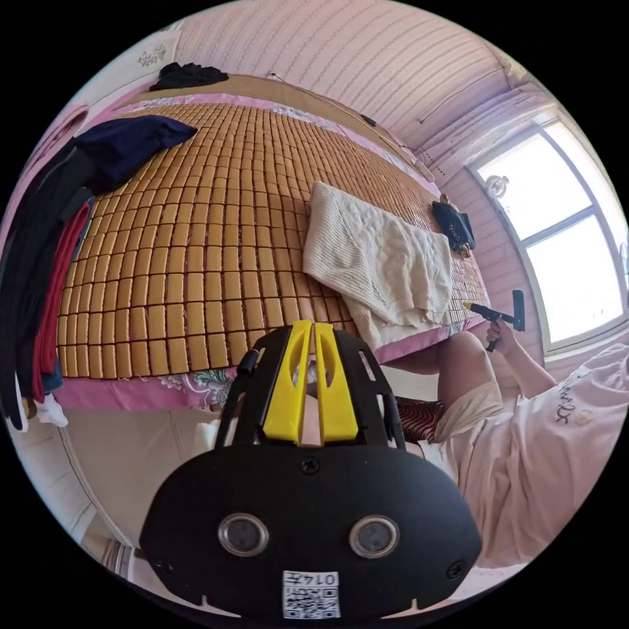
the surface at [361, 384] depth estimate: 3.1in.
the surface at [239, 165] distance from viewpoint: 11.0in.
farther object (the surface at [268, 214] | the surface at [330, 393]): The surface at [268, 214].
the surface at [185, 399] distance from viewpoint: 7.4in.
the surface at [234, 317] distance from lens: 8.7in.
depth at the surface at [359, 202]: 12.8in.
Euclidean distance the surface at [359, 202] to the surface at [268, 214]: 7.2in.
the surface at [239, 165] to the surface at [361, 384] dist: 17.4in.
